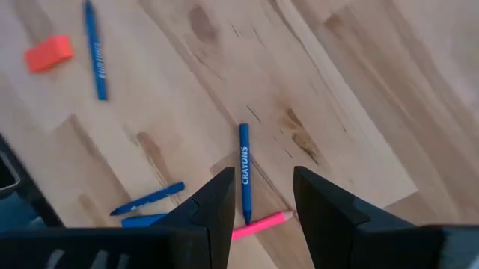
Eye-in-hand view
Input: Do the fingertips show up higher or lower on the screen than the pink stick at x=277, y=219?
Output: higher
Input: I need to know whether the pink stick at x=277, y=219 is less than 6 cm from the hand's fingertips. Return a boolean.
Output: false
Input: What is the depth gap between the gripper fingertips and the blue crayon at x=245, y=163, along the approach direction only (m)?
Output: 0.085 m
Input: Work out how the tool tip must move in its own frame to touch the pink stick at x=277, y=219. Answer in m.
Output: 0.017 m right, then 0.085 m down, then 0.072 m forward
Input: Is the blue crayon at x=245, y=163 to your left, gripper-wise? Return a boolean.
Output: true
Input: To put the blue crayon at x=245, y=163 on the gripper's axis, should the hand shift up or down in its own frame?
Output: down
